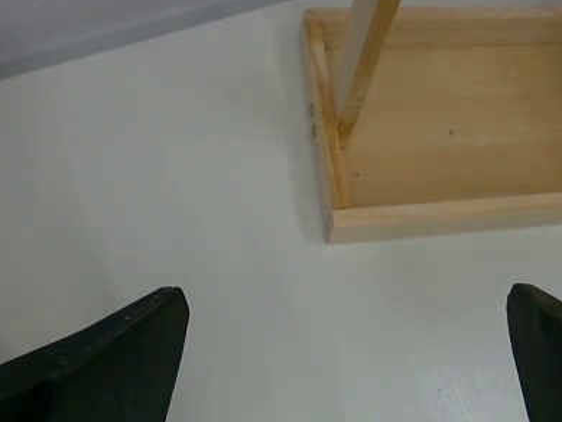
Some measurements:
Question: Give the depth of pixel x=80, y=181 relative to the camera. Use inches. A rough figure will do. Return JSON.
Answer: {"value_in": 22}

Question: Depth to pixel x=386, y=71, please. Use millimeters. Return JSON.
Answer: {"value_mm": 609}

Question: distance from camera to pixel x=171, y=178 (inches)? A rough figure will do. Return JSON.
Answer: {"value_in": 22}

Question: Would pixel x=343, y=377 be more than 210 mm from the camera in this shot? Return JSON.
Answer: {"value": true}

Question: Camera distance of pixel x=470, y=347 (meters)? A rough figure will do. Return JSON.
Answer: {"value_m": 0.50}

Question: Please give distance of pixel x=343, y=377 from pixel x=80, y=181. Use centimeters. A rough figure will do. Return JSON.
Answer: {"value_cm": 30}

